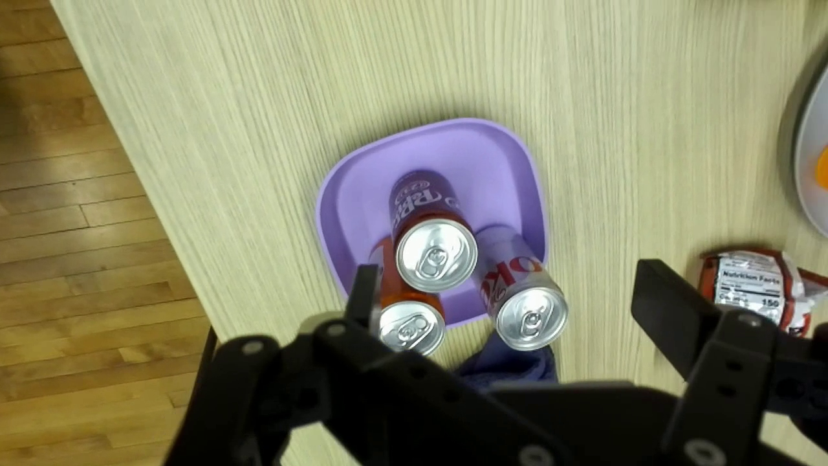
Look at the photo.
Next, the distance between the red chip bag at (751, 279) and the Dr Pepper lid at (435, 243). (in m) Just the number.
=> 0.324
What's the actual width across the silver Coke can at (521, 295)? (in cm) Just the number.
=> 5.0
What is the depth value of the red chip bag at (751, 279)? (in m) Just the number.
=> 0.435
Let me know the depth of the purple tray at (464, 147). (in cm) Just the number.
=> 39.0
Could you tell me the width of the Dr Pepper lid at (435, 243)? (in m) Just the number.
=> 0.048
